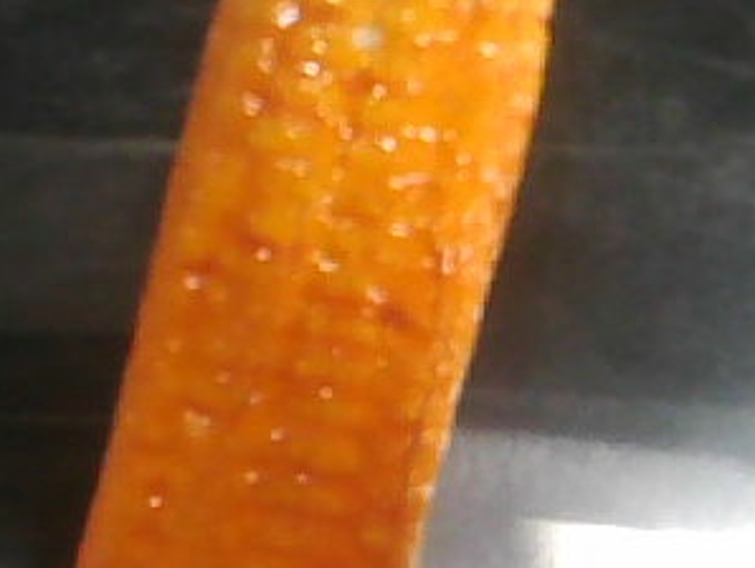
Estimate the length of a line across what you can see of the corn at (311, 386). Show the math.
Actual span ≈ 3.4 cm
Opposite edges: (133, 345), (452, 419)
Apparent span = √((452 - 133)² + (419 - 345)²) = 327 px
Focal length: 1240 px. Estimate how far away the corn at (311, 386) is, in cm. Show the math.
Distance from the camera = focal length × actual span / apparent span = 1240 × 3.4 / 327 = 12.9 cm
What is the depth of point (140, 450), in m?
0.129
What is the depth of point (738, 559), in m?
0.163
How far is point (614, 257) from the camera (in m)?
0.160
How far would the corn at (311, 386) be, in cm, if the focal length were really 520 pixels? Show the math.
Distance from the camera = focal length × actual span / apparent span = 520 × 3.4 / 327 = 5.4 cm
